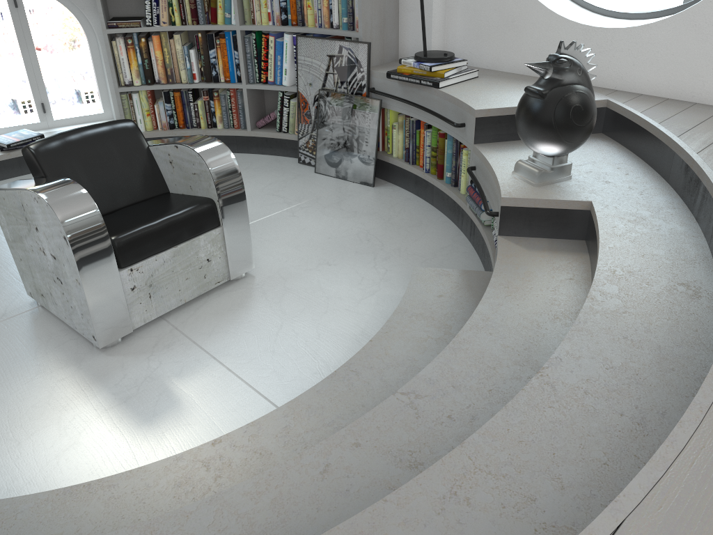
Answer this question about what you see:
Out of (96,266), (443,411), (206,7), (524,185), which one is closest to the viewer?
(443,411)

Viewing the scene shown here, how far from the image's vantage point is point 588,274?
227cm

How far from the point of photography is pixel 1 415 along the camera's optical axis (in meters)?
2.19

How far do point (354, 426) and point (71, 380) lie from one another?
1300 mm

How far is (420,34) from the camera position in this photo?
386 centimetres

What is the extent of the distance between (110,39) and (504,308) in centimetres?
352

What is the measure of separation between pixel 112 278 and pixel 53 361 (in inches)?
16.4

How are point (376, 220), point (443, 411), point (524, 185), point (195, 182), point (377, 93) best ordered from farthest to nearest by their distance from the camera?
1. point (377, 93)
2. point (376, 220)
3. point (195, 182)
4. point (524, 185)
5. point (443, 411)

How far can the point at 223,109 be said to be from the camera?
14.7 feet

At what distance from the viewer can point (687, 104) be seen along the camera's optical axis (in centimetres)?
297

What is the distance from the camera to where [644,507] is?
3.18ft

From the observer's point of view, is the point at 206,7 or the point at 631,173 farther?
the point at 206,7

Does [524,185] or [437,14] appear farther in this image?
[437,14]

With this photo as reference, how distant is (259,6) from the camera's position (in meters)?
4.12

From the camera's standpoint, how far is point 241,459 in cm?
175

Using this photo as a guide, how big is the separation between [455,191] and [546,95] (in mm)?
1061

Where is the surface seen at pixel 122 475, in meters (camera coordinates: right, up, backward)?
(-0.65, -0.63, -1.71)

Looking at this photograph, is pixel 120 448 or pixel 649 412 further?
pixel 120 448

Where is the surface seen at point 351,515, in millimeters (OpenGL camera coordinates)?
(-10, -594, -1377)

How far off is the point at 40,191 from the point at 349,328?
130 cm

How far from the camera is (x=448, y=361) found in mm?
1843

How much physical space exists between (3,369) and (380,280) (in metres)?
1.62

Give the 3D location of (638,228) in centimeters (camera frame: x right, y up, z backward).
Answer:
(101, 7, -221)
